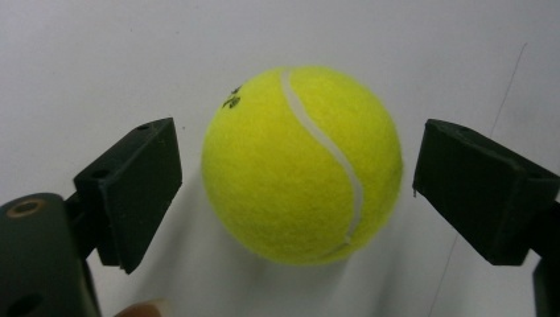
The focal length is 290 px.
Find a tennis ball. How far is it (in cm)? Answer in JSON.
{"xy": [301, 161], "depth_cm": 6.8}
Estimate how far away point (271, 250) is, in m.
0.079
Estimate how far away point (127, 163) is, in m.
0.070
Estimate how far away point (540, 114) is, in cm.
17.4
